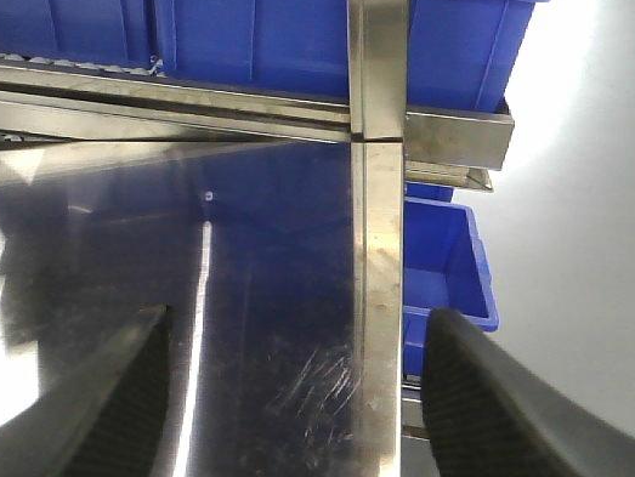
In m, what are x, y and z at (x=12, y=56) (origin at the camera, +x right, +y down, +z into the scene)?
(-0.431, -0.258, 0.829)

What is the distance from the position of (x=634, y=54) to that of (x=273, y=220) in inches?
110.98

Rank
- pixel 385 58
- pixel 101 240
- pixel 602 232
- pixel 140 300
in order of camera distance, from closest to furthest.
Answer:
pixel 140 300, pixel 101 240, pixel 385 58, pixel 602 232

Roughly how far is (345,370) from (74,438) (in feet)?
1.204

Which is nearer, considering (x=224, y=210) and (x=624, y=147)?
(x=224, y=210)

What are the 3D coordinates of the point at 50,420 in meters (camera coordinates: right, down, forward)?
(-0.034, 0.023, 0.078)

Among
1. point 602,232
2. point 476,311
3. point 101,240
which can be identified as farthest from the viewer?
point 602,232

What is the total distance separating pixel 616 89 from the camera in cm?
254.1

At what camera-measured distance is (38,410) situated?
81mm

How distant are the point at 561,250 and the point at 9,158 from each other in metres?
1.496

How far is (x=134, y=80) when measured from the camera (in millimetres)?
740

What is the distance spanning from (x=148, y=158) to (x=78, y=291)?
23.5 centimetres

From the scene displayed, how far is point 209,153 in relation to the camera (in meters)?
0.701

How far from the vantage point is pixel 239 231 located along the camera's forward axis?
1.885 ft

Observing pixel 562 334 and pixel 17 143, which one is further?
pixel 562 334

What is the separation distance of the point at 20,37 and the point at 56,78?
5.13 inches

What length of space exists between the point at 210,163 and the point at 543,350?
1.087 m

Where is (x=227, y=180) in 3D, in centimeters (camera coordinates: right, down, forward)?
(-9.8, -6.4, 65.2)

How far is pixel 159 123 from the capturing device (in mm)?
726

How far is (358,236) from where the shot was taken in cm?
55.8

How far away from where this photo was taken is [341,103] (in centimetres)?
73.2

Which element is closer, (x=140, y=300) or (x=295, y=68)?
(x=140, y=300)

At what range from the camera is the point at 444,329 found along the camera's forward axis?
109 millimetres
